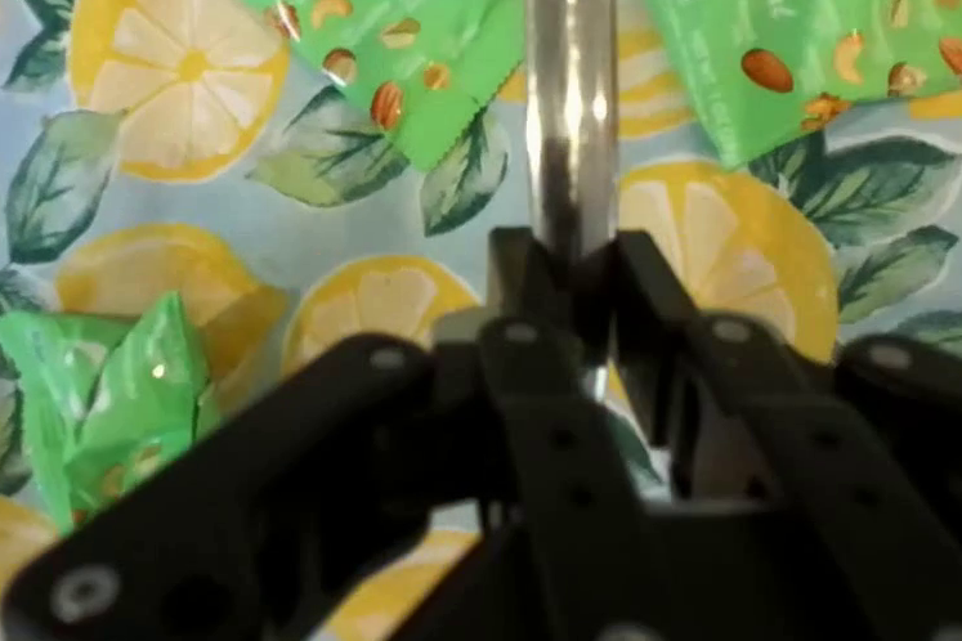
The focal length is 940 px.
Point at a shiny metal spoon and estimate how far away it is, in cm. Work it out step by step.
Pixel: (572, 41)
Endpoints: (526, 47), (617, 47)
Apparent size = 617 − 526 = 91 px
Actual size ≈ 1.5 cm
Distance from the camera = focal length × actual size ÷ apparent size = 940 × 1.5 ÷ 91 = 15.5 cm
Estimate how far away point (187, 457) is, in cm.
10.1
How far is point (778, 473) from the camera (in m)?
0.093
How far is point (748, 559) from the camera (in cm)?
8.9
